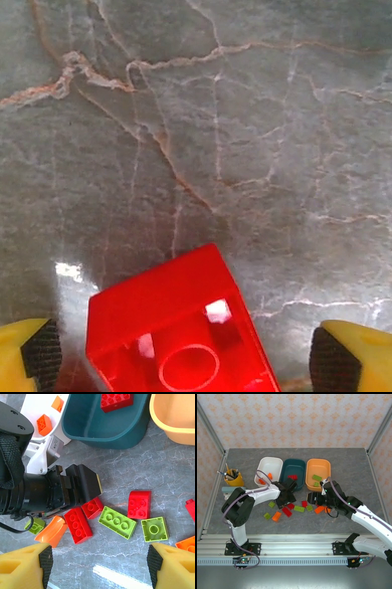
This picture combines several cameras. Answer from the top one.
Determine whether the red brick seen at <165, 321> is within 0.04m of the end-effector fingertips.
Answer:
Yes
